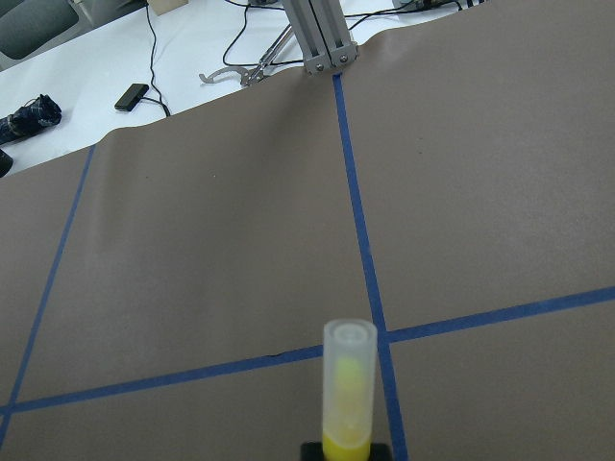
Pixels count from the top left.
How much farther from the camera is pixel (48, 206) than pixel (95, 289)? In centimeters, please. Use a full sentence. Relative to the camera, pixel (48, 206) is deeper than pixel (95, 289) by 13.0 cm.
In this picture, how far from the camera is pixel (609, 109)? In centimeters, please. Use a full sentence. The picture puts pixel (609, 109) at a depth of 40.5 cm.
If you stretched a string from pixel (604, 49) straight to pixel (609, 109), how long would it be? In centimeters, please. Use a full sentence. Pixel (609, 109) lies at a distance from pixel (604, 49) of about 8.5 cm.
